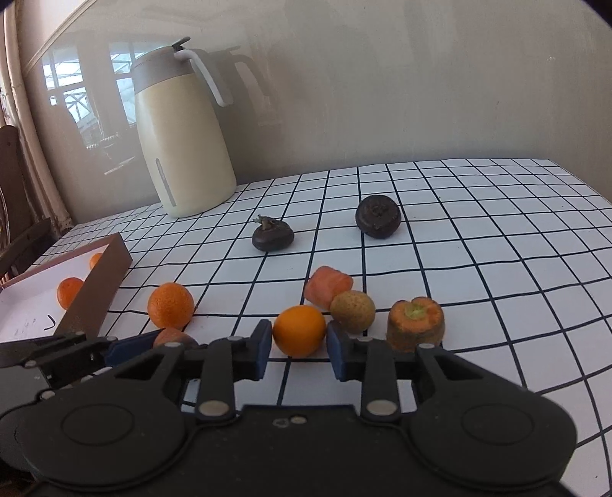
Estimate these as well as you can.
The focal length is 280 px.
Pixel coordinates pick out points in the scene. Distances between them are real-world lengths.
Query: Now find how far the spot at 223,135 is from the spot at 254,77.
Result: ~4.9 inches.
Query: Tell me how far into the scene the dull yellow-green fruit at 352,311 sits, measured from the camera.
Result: ~6.6 inches.
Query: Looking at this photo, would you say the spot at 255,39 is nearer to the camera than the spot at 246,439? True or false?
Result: False.
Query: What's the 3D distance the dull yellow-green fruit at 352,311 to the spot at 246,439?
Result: ~5.0 inches.
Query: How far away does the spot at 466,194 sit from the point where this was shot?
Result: ~11.9 inches.
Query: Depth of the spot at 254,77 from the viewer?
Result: ~16.2 inches.
